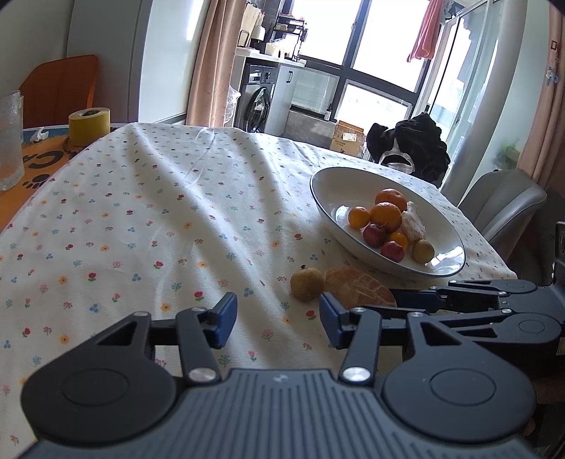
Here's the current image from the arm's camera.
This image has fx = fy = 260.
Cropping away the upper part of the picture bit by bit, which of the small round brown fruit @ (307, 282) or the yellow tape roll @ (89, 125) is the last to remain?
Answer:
the small round brown fruit
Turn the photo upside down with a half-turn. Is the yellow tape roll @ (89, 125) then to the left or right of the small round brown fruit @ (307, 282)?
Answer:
right
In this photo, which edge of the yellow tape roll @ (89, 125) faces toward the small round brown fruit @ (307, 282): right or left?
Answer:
right
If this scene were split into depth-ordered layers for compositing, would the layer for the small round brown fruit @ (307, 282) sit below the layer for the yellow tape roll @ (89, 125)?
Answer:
no
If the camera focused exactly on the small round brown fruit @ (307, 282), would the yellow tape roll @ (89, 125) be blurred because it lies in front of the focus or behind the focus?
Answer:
behind the focus
